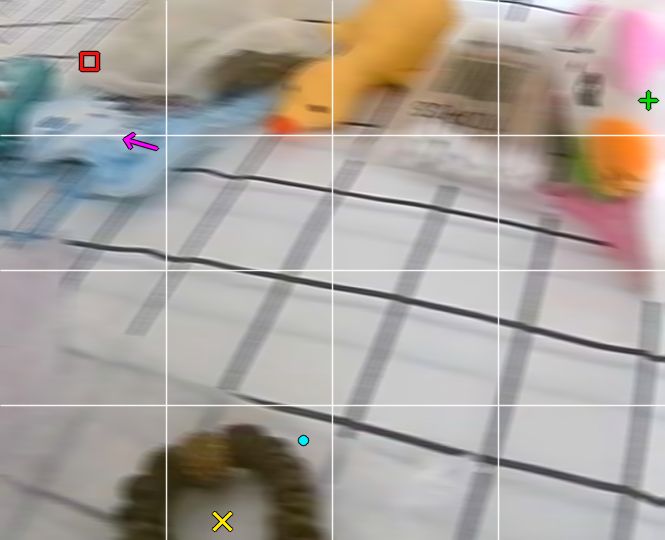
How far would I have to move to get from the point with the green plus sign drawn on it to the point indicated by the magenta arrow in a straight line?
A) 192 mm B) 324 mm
A) 192 mm
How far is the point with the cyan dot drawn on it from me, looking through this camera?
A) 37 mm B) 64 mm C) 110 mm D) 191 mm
D) 191 mm
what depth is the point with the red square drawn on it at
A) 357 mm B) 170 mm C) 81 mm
A) 357 mm
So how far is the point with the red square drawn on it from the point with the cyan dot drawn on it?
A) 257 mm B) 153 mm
A) 257 mm
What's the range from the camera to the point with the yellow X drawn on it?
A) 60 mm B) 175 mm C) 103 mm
B) 175 mm
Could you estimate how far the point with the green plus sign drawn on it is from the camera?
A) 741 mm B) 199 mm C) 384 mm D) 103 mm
B) 199 mm
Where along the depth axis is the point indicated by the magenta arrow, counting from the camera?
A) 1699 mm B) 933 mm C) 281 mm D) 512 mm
C) 281 mm
